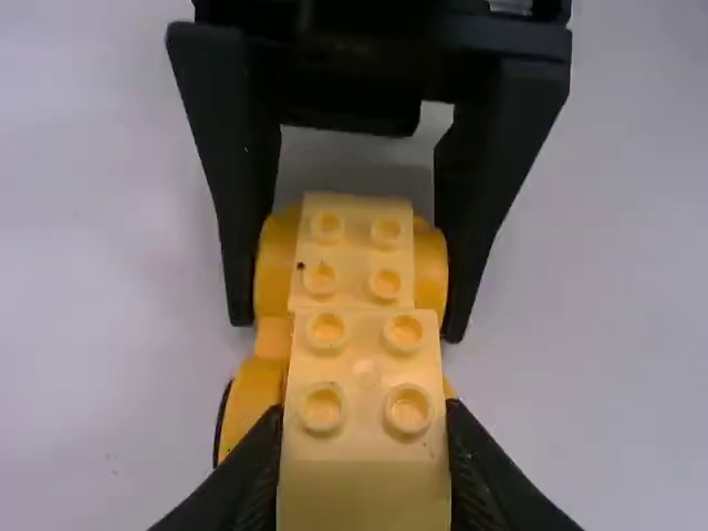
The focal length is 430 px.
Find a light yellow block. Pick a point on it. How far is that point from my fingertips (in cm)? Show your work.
Where the fingertips would meet: at (365, 426), depth ≈ 9.5 cm
Light yellow block: at (365, 439), depth ≈ 8.3 cm
Forward = object depth - fingertip depth = 8.3 - 9.5 = -1.2 cm
Right of the fingertips ≈ 0.0 cm
Down from the fingertips ≈ -0.2 cm
Total distance = sqrt(forward^2 + right^2 + down^2) = sqrt((-1.2)^2 + 0.0^2 + (-0.2)^2) = 1.2 cm
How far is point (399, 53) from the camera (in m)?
0.111
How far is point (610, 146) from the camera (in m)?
0.205
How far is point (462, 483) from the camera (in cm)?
7.3
